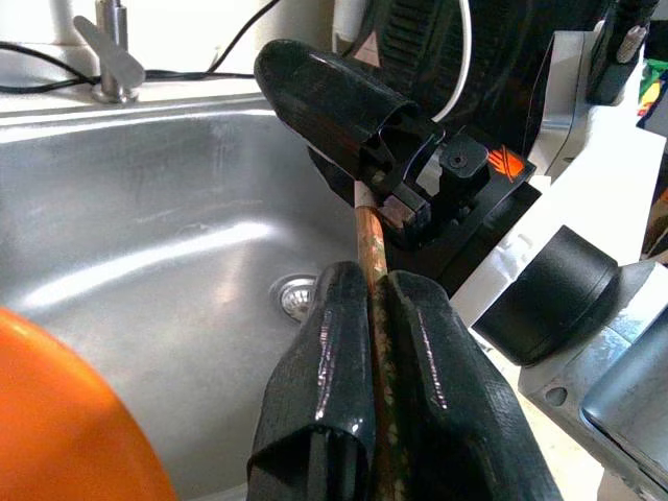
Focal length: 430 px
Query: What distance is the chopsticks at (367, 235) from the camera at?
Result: 11 cm.
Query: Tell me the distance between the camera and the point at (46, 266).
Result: 42 cm.
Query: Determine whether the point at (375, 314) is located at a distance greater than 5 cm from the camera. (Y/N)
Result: Y.
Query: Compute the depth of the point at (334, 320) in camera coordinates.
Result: 7 cm.
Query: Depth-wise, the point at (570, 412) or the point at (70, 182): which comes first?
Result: The point at (570, 412).
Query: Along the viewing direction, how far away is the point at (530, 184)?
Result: 12 cm.
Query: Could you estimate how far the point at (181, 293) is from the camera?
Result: 50 cm.
